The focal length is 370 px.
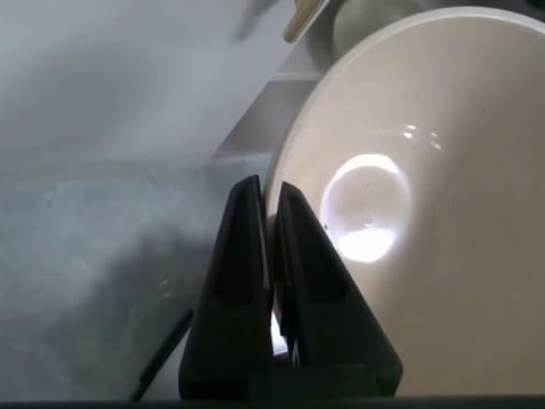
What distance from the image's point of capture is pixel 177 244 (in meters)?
0.76

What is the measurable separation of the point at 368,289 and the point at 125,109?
32.4 centimetres

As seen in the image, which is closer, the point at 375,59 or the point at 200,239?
the point at 375,59

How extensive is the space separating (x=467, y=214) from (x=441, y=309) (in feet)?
0.15

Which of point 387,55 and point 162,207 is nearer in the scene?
point 387,55

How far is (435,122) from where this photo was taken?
0.17 meters

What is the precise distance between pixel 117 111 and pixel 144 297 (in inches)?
17.57

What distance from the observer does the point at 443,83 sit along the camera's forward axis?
15.0cm

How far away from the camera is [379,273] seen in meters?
0.18

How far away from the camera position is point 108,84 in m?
0.33

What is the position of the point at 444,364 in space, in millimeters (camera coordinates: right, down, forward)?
(70, 65, 157)

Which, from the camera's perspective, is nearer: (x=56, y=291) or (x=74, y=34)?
(x=74, y=34)

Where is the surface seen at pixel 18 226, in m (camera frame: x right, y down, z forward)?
(-0.467, 0.040, 0.640)

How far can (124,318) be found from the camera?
2.298 feet

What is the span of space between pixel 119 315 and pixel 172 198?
0.26m

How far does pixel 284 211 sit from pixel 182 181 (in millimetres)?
712

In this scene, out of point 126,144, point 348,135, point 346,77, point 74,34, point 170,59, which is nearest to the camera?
point 346,77

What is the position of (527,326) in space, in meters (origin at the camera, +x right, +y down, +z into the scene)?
(0.101, 0.049, 0.157)

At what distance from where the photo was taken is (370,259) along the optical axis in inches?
6.98

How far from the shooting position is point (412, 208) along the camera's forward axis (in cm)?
18.1

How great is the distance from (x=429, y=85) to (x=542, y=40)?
0.114ft

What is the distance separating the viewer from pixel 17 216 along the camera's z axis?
641 mm

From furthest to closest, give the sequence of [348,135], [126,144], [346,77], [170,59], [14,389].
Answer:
[14,389], [126,144], [170,59], [348,135], [346,77]
